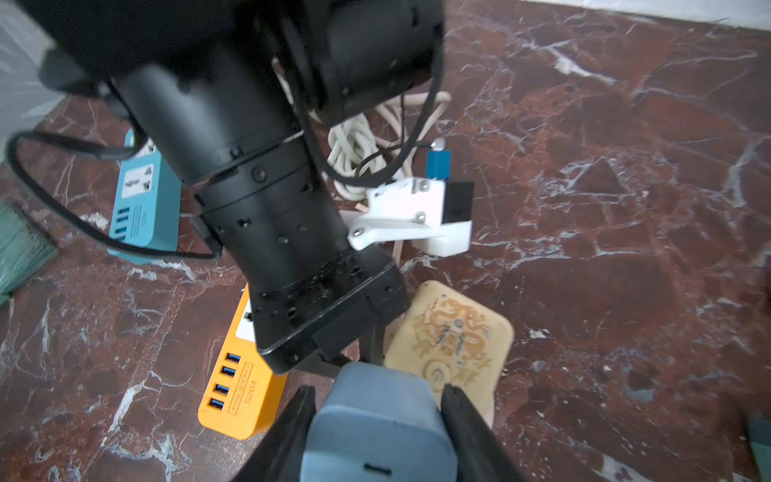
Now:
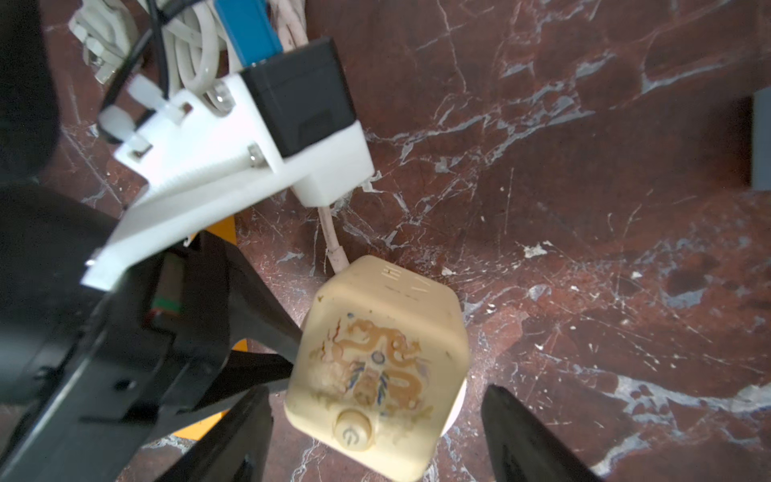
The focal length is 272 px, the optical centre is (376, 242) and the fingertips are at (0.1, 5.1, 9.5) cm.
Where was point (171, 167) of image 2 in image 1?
[381, 207]
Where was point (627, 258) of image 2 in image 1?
[599, 354]
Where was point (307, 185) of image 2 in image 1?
[437, 241]
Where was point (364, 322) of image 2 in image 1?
[452, 300]
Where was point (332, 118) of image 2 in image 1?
[461, 214]
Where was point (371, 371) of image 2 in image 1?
[453, 332]
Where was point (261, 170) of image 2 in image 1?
[421, 225]
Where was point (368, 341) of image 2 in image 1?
[453, 312]
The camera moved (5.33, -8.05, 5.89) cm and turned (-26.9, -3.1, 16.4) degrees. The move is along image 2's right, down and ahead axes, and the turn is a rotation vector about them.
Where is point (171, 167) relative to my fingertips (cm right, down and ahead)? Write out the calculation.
In image 1: (381, 207)
Lens distortion: small
With the camera's turn undone = (381, 207) rotated by (26.9, 3.1, -16.4) degrees = (365, 56)
Disparity in x = 365 - 171 = 194 px
Pixels from centre = 365 - 376 = -11 px
Depth = (focal length * move right - pixels from centre * move ahead) / disparity = (272 * 5.33 - (-11) * 5.89) / 194 = (1449.76 - (-64.79)) / 194 = 1514.55 / 194 = 7.8 cm
Right of the camera ≈ -5.9 cm
Down from the camera ≈ -2.0 cm
From the fingertips = (right, down, depth) - fingertips = (-5.9, -2.0, 7.8) - (0.1, 5.1, 9.5) = (-6.0, -7.1, -1.7) cm
Would the fingertips close on that exact spot? no
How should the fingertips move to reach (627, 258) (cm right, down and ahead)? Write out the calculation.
In image 1: (599, 354)
Lens distortion: small, but non-square pixels can throw off triangulation
Depth ≈ 14.7 cm
Right of the camera = (x - centre x) * depth / focal length = (627 - 376) * 14.7 / 272 = 13.6 cm
Down from the camera = (y - centre y) * depth / focal length = (258 - 242) * 14.7 / 272 = 0.9 cm
From the fingertips = (right, down, depth) - fingertips = (13.6, 0.9, 14.7) - (0.1, 5.1, 9.5) = (13.5, -4.2, 5.2) cm
Would the fingertips close on that exact spot? no
